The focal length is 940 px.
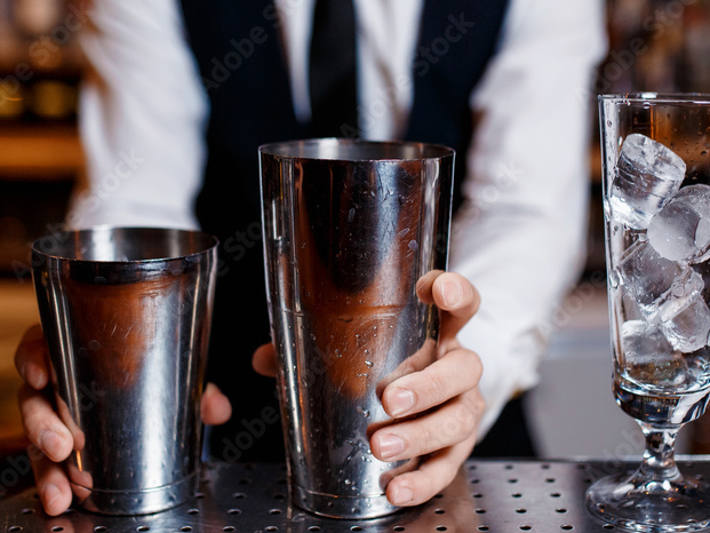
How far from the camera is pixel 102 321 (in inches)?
27.0

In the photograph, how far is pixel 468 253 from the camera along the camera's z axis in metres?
1.31

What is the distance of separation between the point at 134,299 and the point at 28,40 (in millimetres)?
2562

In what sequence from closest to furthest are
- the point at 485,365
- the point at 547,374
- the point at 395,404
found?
the point at 395,404 < the point at 485,365 < the point at 547,374

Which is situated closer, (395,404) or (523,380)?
(395,404)

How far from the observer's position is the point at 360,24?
1.56m

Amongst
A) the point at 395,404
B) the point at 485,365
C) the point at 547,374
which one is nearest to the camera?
the point at 395,404

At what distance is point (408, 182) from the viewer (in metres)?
0.67

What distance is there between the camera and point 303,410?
2.37 feet

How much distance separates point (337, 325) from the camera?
688mm

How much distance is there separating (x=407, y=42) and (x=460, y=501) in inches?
38.1

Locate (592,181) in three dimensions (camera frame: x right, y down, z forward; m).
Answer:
(0.69, -0.25, 2.75)

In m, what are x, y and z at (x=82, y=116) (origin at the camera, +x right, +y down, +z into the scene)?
(-0.47, -0.26, 1.60)

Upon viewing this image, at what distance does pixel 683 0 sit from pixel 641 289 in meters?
2.57

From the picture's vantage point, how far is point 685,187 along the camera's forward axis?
2.25 ft

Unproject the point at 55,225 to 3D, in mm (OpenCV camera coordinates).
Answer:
(-946, -128, 2952)

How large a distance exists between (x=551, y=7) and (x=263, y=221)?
945mm

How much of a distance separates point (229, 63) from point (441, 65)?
35cm

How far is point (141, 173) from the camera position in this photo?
152 cm

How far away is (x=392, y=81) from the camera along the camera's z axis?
61.1 inches

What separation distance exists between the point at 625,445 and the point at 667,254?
83.2 inches

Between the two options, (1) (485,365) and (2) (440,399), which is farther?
(1) (485,365)
